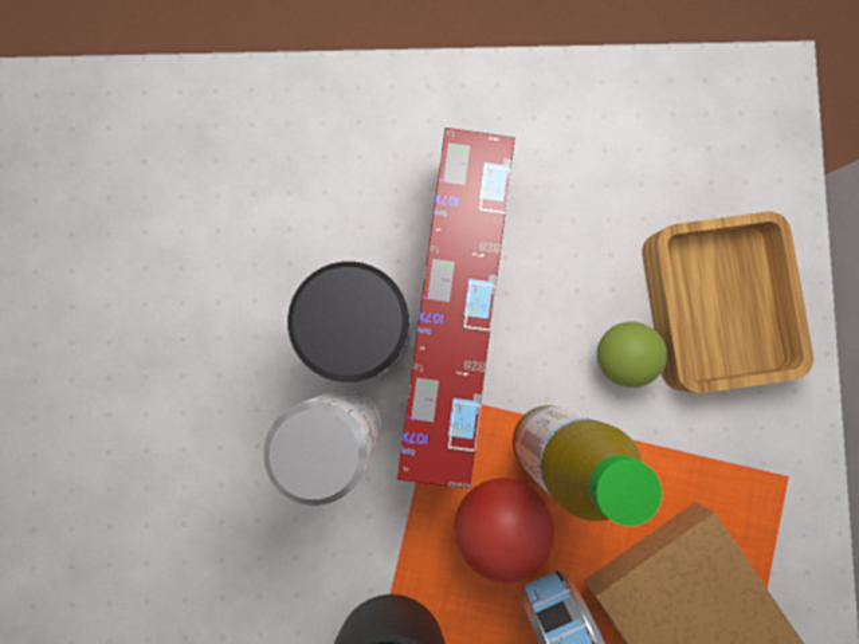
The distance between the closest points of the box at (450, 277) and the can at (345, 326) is 0.4 centimetres.
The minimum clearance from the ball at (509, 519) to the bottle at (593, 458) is 0.6 centimetres.
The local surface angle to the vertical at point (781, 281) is 0°.
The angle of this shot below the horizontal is 86°.
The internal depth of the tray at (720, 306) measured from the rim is 2.3 centimetres.
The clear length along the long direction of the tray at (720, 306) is 10.6 centimetres.
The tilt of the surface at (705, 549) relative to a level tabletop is 0°.
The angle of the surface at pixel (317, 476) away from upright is 90°.
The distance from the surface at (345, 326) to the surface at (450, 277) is 8.1 centimetres.
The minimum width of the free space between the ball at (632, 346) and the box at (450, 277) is 8.3 centimetres.
